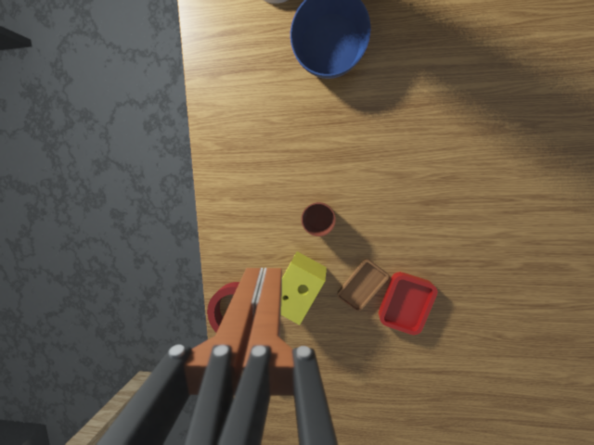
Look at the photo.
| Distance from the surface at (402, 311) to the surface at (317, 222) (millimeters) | 199 |
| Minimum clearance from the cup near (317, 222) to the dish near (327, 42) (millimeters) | 172 |
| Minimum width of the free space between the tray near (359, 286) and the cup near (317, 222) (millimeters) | 77 |
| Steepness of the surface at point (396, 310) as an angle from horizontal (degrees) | 0 |
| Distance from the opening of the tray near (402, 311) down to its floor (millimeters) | 11 |
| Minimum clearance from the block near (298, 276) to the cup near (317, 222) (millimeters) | 45 |
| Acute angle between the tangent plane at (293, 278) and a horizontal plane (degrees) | 0 |
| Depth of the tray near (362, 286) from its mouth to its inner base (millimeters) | 8 |
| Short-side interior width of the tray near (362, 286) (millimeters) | 41 |
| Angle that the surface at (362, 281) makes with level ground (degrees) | 0 |
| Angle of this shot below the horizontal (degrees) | 78 |
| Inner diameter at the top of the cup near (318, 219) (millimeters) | 47 |
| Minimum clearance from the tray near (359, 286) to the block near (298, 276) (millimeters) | 36 |
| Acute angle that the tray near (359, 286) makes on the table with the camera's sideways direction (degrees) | 55 |
